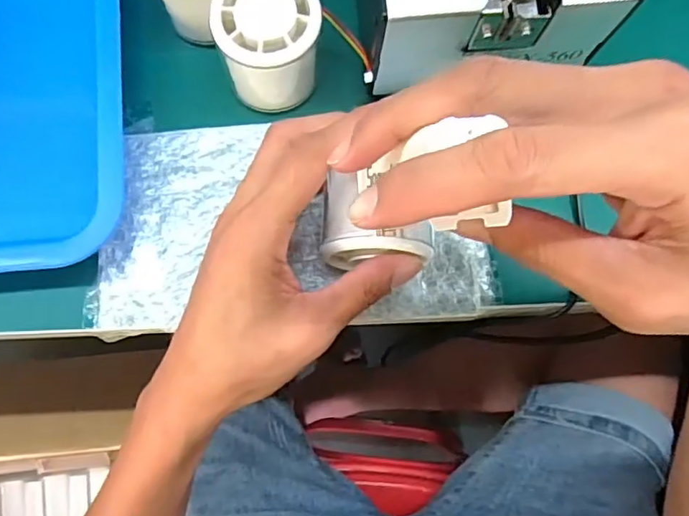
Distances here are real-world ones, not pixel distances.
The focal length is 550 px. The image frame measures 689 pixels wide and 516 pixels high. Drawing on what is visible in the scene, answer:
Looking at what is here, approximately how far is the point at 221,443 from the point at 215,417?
0.295 metres

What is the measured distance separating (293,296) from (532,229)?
0.359ft

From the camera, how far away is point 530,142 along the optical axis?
5.86 inches

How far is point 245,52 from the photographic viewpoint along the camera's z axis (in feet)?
0.946

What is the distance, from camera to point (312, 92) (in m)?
0.343

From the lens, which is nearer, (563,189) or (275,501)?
(563,189)

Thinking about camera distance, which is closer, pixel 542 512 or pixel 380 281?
pixel 380 281

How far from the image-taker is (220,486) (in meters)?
0.478

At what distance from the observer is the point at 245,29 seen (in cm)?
28.9

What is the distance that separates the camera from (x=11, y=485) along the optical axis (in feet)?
2.555

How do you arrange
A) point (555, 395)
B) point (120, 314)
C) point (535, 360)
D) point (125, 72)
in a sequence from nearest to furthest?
point (120, 314)
point (125, 72)
point (555, 395)
point (535, 360)

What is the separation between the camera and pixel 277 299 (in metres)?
0.247

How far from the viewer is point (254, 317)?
0.242 metres

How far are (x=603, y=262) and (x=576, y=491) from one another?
1.333 feet

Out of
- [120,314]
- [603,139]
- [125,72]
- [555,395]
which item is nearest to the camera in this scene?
[603,139]

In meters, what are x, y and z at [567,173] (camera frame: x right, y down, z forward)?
(0.058, -0.022, 0.151)

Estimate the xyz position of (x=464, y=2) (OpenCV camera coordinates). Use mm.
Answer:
(56, -121, 274)

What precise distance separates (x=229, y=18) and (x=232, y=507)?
1.266ft

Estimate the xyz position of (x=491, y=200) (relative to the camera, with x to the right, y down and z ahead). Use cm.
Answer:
(3.9, -1.5, 15.3)

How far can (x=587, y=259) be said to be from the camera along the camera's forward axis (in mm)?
183

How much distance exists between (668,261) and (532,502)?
1.315 ft

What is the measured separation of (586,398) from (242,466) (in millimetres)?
347
